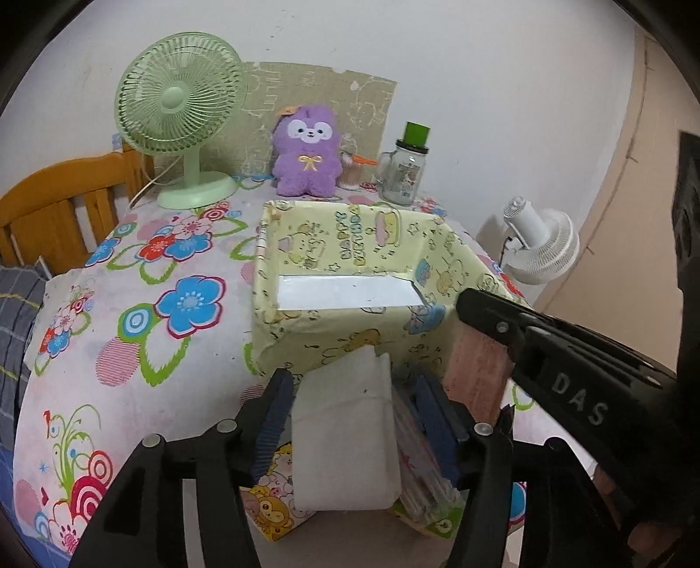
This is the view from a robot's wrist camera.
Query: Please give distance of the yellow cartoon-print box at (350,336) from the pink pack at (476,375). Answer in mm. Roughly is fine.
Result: 74
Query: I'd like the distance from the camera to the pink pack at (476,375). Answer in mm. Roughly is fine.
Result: 130
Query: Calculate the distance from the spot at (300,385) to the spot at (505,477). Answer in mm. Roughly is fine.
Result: 139
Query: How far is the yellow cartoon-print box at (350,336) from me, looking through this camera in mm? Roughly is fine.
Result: 152
